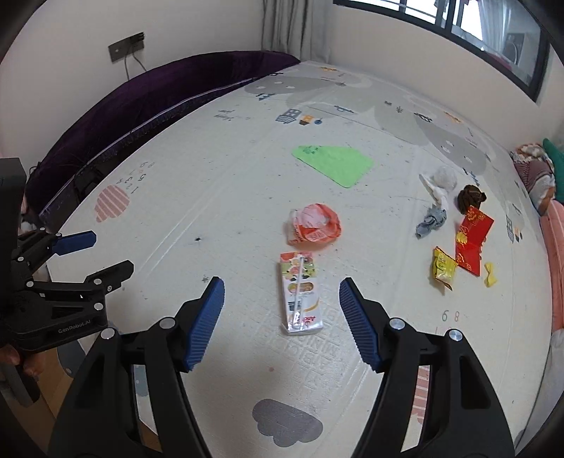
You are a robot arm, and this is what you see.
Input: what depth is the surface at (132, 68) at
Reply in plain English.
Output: Approximately 59.0 cm.
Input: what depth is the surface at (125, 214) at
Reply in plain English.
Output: Approximately 40.7 cm.
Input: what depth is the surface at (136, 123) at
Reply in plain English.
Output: Approximately 57.1 cm.
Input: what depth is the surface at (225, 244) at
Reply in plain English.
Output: Approximately 37.3 cm.
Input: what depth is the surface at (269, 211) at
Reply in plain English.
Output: Approximately 41.7 cm.
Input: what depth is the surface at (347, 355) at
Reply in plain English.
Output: Approximately 27.2 cm.
